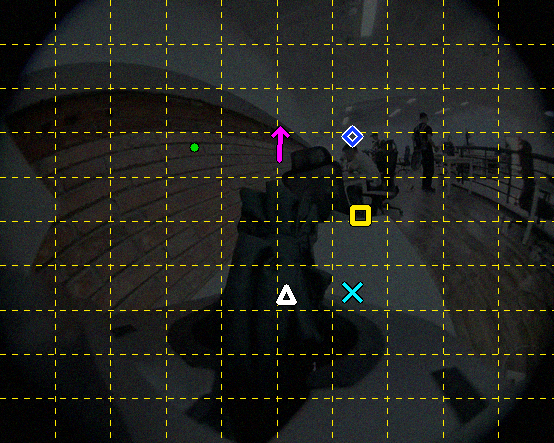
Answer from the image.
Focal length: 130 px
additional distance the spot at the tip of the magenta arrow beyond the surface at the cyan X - 80.9 cm
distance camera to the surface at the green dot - 40.7 cm
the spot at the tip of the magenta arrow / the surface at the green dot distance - 91.1 cm
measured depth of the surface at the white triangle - 6.8 cm
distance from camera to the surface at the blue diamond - 316.2 cm
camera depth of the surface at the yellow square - 195.4 cm
